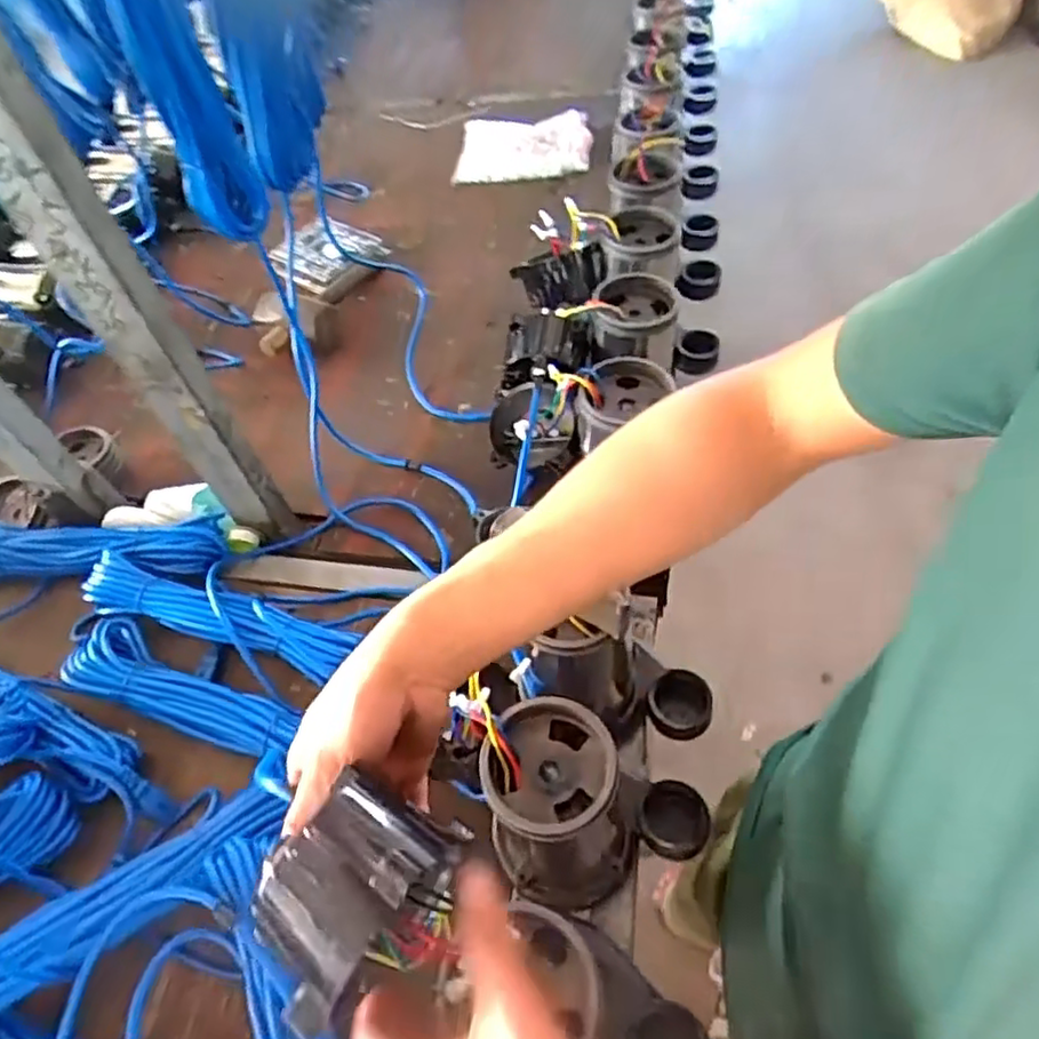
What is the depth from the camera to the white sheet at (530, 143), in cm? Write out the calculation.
Opposite edges: (458, 156), (593, 142)
Actual span across the line of sight ≈ 25.0 cm
Span in the image = sqrt((593 - 458)^2 + (156 - 142)^2) = 136 px
Focal length ≈ 730 px
Depth = focal length * actual span / span in the image = 730 * 25.0 / 136 = 134.2 cm
